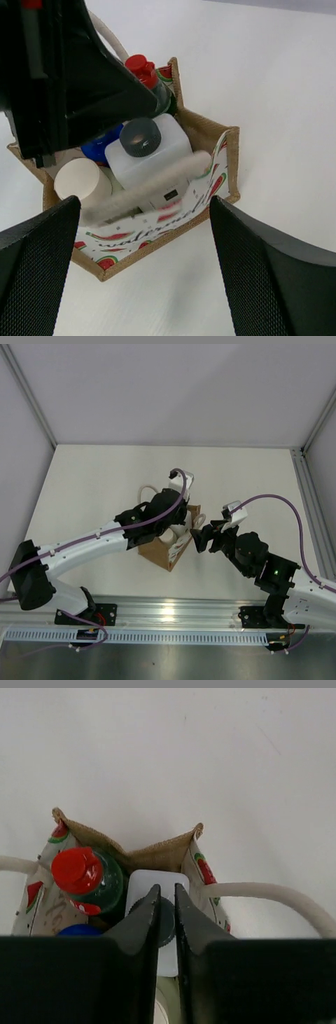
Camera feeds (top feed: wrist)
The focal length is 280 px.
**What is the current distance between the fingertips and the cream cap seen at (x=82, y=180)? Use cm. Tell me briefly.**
Estimated at 13 cm.

